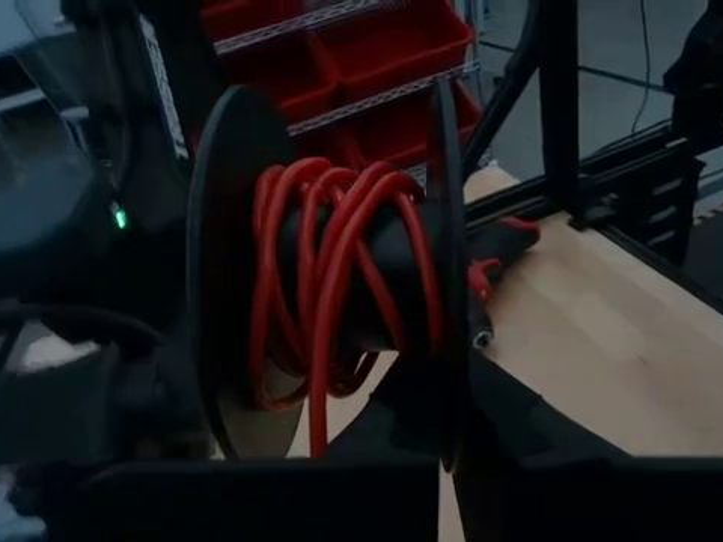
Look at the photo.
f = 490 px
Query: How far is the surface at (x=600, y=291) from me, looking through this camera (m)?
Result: 0.497 m.
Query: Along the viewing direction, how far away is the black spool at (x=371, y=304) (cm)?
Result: 10.6 cm.
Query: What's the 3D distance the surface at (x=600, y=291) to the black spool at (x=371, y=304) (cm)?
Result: 46.6 cm.
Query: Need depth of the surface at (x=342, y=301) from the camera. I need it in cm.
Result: 10.5 cm.
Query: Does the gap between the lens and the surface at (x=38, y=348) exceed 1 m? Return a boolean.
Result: False
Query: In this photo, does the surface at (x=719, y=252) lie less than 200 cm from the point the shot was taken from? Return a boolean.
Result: True
